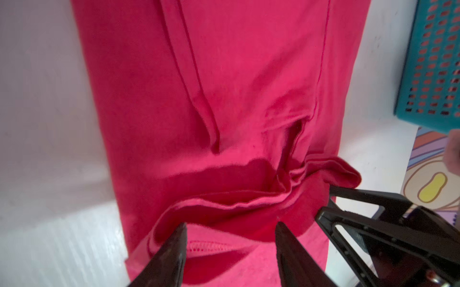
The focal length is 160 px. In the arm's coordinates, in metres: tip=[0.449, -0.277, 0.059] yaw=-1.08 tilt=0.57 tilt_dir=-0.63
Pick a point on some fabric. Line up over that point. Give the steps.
Fabric: at (221, 81)
Where the gripper would land: (209, 206)
Error right in the image ≈ 0.010 m
Error up in the image ≈ 0.083 m
Image right, in the arm's axes = (cos(yaw), sin(yaw)) = (cos(-1.08), sin(-1.08)) = (0.471, -0.882)
Image up, in the arm's axes = (-sin(yaw), cos(yaw)) = (0.882, 0.471)
Move = error right · image right + error up · image up = 0.010 · (0.471, -0.882) + 0.083 · (0.882, 0.471) = (0.078, 0.030) m
Goal = tip + move = (0.449, -0.277) + (0.078, 0.030) = (0.527, -0.247) m
Distance to move = √(0.078² + 0.030²) = 0.084 m
Already lined up (within 0.02 m)? 0.084 ≥ 0.02, so no
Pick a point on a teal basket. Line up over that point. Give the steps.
Teal basket: at (417, 110)
Where the gripper would land: (209, 206)
Error right in the image ≈ 0.361 m
Error up in the image ≈ 0.056 m
Image right, in the arm's axes = (cos(yaw), sin(yaw)) = (cos(-1.08), sin(-1.08)) = (0.471, -0.882)
Image up, in the arm's axes = (-sin(yaw), cos(yaw)) = (0.882, 0.471)
Move = error right · image right + error up · image up = 0.361 · (0.471, -0.882) + 0.056 · (0.882, 0.471) = (0.219, -0.292) m
Goal = tip + move = (0.449, -0.277) + (0.219, -0.292) = (0.668, -0.569) m
Distance to move = √(0.219² + (-0.292)²) = 0.365 m
Already lined up (within 0.02 m)? 0.365 ≥ 0.02, so no
